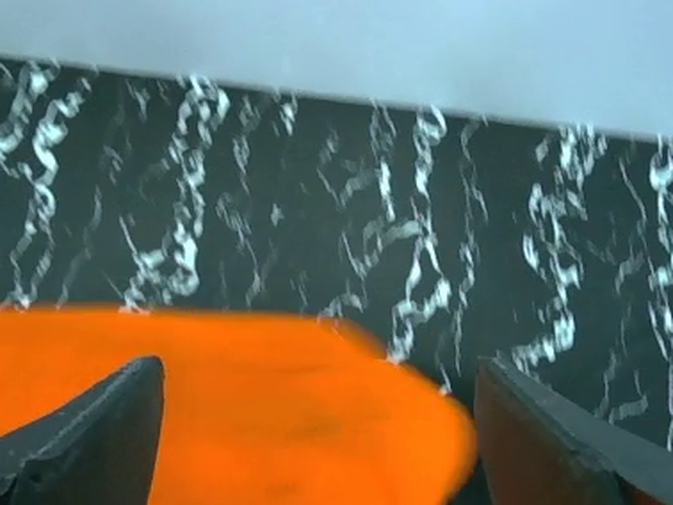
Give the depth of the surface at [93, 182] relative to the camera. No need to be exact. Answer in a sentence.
Judging by eye, the surface at [93, 182] is 62 centimetres from the camera.
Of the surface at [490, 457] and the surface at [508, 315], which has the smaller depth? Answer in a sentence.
Weighing the surface at [490, 457] against the surface at [508, 315] for camera distance, the nearer is the surface at [490, 457].
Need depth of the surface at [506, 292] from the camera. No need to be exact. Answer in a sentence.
The estimated depth of the surface at [506, 292] from the camera is 60 centimetres.
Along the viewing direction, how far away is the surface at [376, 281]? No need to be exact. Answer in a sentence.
Measured from the camera, the surface at [376, 281] is 60 centimetres away.
